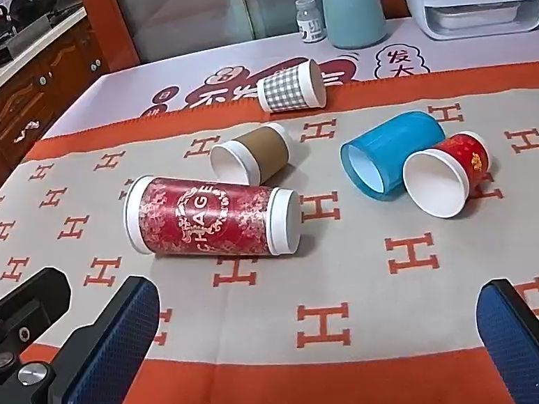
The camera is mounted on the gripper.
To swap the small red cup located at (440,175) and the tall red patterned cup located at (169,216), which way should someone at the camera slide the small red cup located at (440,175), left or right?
left
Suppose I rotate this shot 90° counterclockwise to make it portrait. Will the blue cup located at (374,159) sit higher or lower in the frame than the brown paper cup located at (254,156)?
higher
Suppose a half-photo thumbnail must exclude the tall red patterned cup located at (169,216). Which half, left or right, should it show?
right
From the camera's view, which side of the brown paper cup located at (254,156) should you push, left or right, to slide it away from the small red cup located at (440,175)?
right
